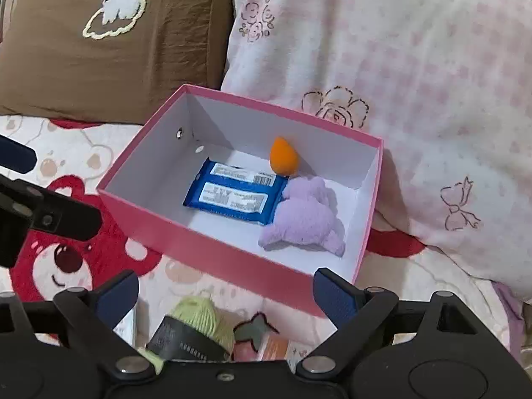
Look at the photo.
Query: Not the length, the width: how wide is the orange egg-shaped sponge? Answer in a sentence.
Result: The width across the orange egg-shaped sponge works out to 4.1 cm.
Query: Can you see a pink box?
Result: Yes
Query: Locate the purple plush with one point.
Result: (306, 214)
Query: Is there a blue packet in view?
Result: Yes
